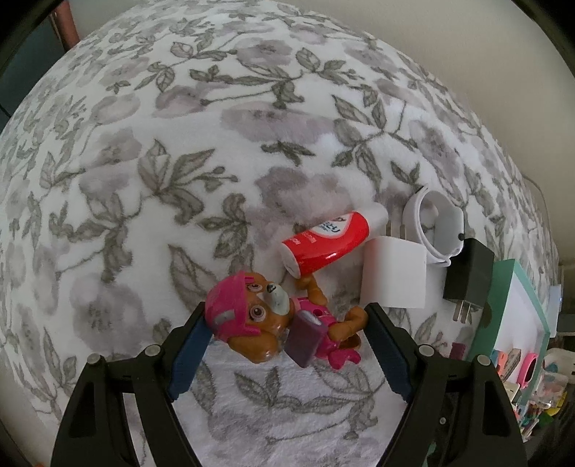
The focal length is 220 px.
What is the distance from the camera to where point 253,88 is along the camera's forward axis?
0.549 ft

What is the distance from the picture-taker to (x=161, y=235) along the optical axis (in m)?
0.128

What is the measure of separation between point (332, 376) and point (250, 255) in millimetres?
98

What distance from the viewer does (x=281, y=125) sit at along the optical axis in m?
0.148

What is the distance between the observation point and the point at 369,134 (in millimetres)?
159

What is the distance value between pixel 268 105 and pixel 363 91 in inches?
3.85

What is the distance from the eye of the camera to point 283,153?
0.504 feet

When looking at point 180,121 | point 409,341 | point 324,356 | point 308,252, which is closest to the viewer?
point 409,341

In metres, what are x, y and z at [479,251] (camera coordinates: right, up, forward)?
(0.157, -0.012, 0.133)

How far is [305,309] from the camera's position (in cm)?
9.9

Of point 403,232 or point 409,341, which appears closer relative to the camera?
point 409,341

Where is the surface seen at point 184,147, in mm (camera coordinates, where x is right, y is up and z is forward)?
(-74, 63, 141)

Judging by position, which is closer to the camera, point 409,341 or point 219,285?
point 409,341

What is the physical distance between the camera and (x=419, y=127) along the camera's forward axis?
187 mm

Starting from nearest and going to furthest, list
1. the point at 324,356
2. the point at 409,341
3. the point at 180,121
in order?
1. the point at 409,341
2. the point at 324,356
3. the point at 180,121

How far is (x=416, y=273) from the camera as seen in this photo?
12.2 centimetres

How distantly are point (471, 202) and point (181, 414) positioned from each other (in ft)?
1.062

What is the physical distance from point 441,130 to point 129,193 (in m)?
0.308

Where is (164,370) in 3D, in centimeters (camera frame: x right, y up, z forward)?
(-4.5, -5.0, 6.2)

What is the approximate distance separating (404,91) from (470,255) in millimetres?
201

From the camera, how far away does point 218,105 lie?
0.158 meters

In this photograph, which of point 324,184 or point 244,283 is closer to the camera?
point 244,283
